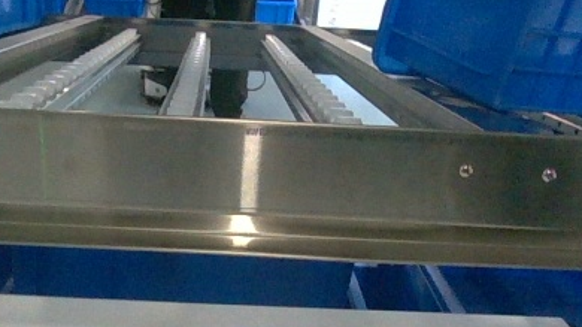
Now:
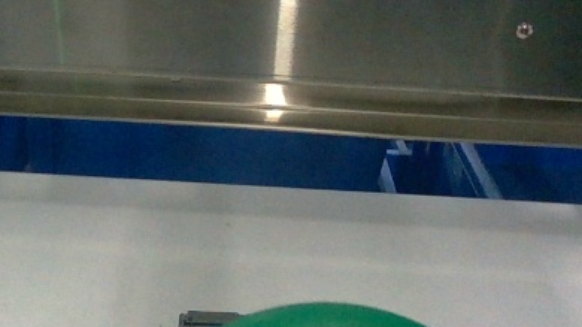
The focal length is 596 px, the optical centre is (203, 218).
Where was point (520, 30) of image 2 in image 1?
[462, 170]
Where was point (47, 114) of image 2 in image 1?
[46, 242]
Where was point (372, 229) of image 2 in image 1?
out of view
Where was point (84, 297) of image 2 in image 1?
out of view
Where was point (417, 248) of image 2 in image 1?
out of view
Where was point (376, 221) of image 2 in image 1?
out of view
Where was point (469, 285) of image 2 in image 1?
out of view
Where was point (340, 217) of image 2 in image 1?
out of view
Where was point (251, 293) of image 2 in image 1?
out of view
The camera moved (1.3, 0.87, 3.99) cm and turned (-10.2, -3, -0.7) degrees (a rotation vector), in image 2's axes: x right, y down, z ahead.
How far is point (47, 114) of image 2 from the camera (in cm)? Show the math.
Same point in image 1: (46, 242)
Lens distortion: small
With the camera's turn undone = (46, 242) rotated by (10.2, 3, 0.7) degrees = (78, 134)
Shift in x = 78 - 47 = 31 px
Pixels from centre = 78 - 203 = -125 px
Depth = (focal length · move right - pixels from centre · move ahead) / shift = (596 · 1.3 - (-125) · 3.99) / 31 = (774.8 - (-498.75)) / 31 = 1273.55 / 31 = 41.1 cm
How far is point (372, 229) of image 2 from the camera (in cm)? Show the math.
Same point in image 1: out of view, so can't triangulate
Estimated depth ≈ 44.5 cm
